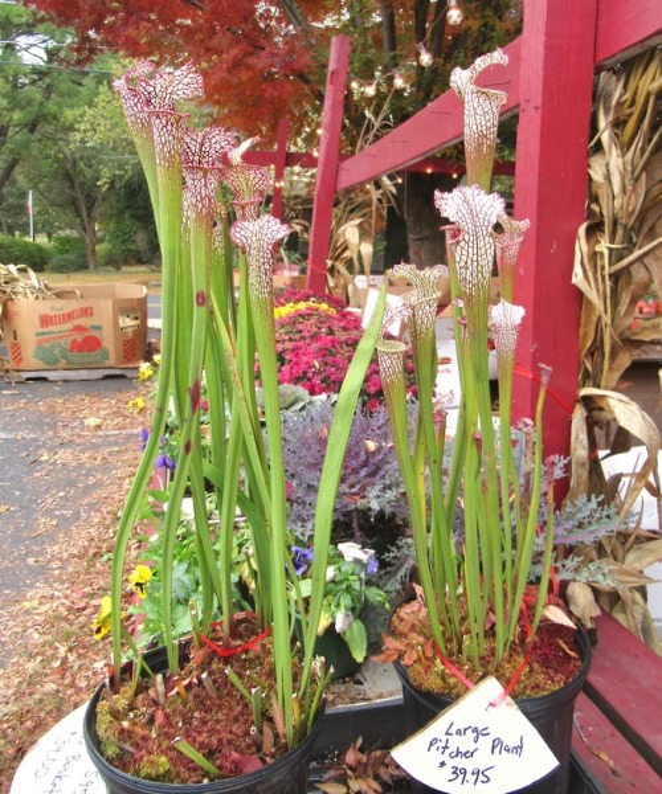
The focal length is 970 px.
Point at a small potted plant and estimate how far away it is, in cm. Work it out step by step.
Position in the image: (343, 602)
Edge pixels: (339, 543), (346, 675)
Size in pixels = √((346 − 339)² + (675 − 543)²) = 132 px
True size ≈ 16.2 cm
Depth = focal length × true size ÷ size in pixels = 970 × 16.2 ÷ 132 = 119.0 cm
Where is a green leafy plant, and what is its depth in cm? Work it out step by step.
Position in the image: (483, 442)
Edge pixels: (468, 72), (478, 670)
Size in pixels = √((478 − 468)² + (670 − 72)²) = 598 px
True size ≈ 56.4 cm
Depth = focal length × true size ÷ size in pixels = 970 × 56.4 ÷ 598 = 91.5 cm
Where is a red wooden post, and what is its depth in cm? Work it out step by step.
Position in the image: (327, 163)
Edge pixels: (314, 290), (340, 36)
Size in pixels = √((340 − 314)² + (290 − 36)²) = 255 px
True size ≈ 83.1 cm
Depth = focal length × true size ÷ size in pixels = 970 × 83.1 ÷ 255 = 316.1 cm
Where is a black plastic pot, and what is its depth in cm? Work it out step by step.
Position in the image: (532, 709)
Edge pixels: (404, 711), (571, 724)
Size in pixels = √((571 − 404)² + (724 − 711)²) = 168 px
True size ≈ 16.4 cm
Depth = focal length × true size ÷ size in pixels = 970 × 16.4 ÷ 168 = 94.7 cm
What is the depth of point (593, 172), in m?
1.185
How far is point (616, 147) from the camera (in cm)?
115.9
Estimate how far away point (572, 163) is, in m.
1.175
